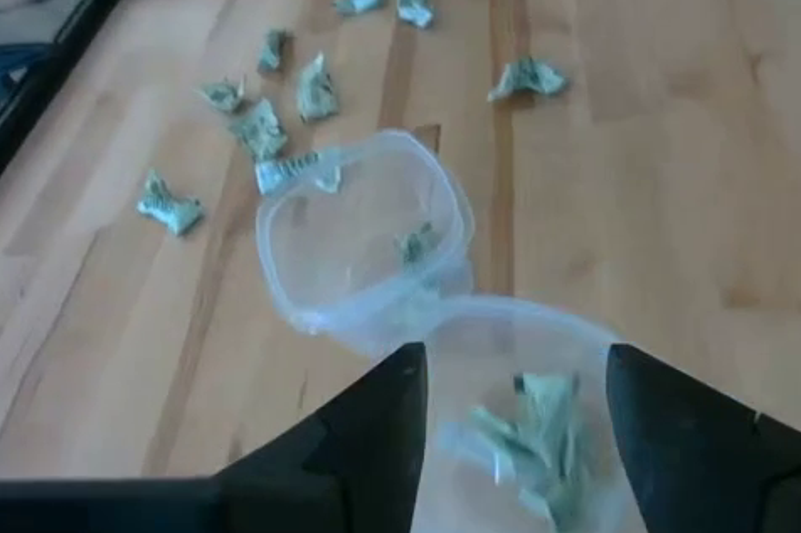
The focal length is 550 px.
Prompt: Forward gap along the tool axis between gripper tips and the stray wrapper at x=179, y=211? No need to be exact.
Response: 23 cm

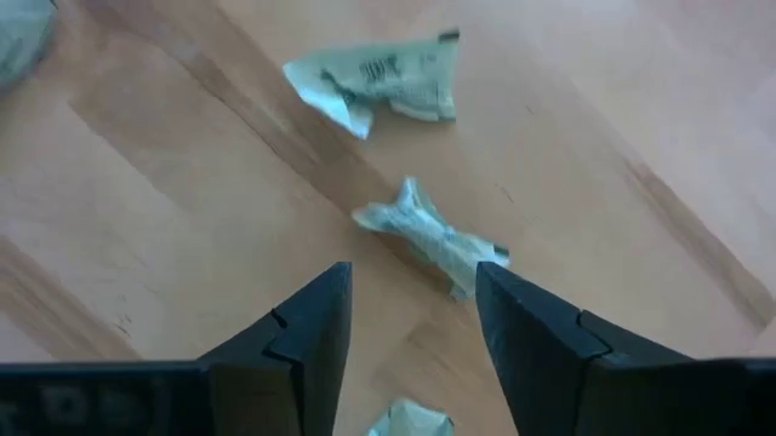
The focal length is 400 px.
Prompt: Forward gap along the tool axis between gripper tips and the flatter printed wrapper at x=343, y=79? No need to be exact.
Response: 4 cm

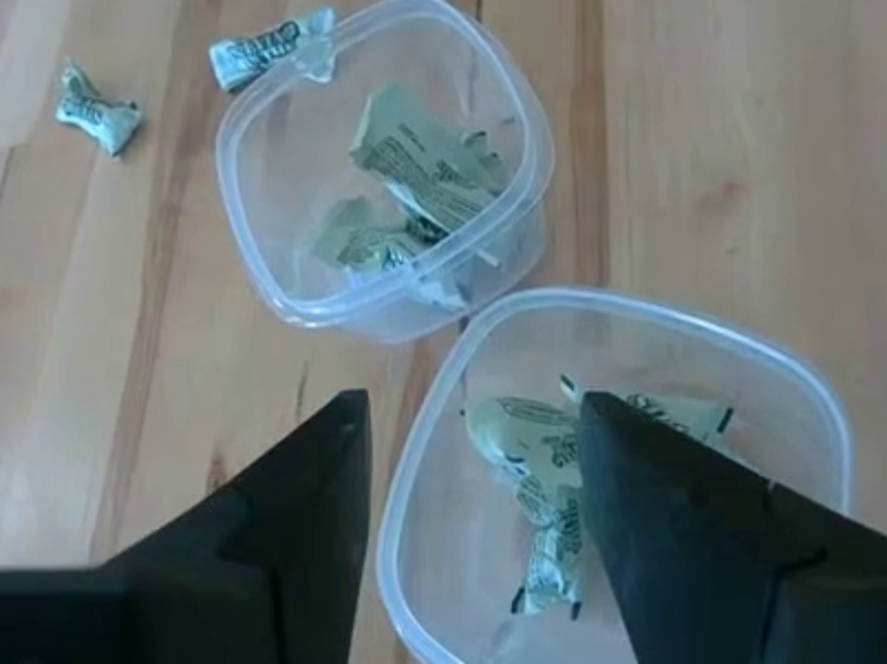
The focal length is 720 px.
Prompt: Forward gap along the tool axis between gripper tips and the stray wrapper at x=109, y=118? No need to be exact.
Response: 21 cm

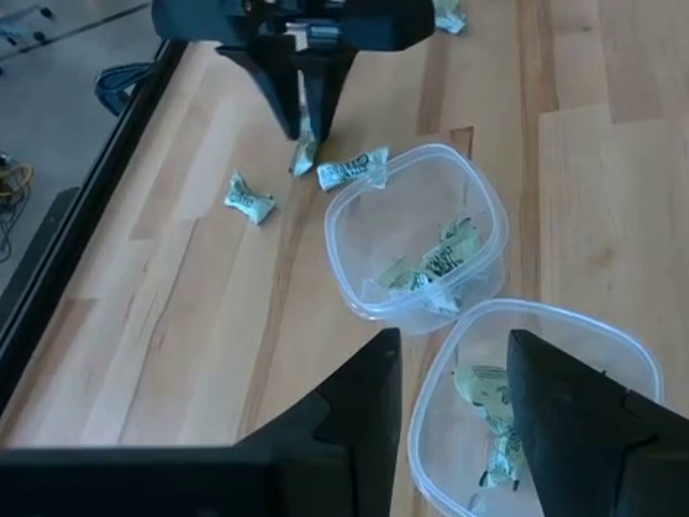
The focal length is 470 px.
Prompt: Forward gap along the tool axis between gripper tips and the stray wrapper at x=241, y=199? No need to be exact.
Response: 26 cm

